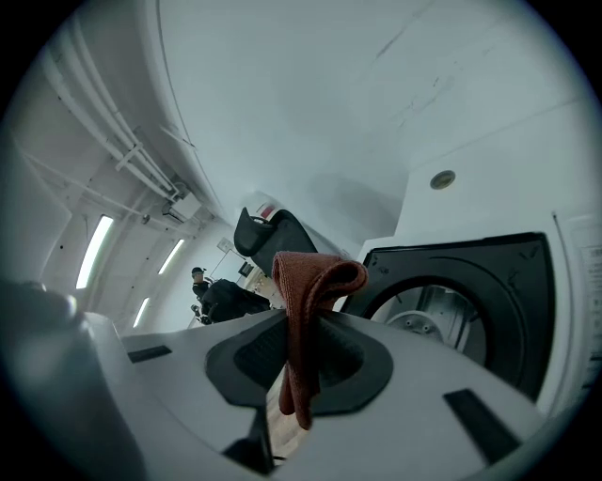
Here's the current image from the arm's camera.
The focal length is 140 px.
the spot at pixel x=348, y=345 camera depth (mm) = 65
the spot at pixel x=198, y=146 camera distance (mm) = 1014
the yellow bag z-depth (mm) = can't see any yellow bag
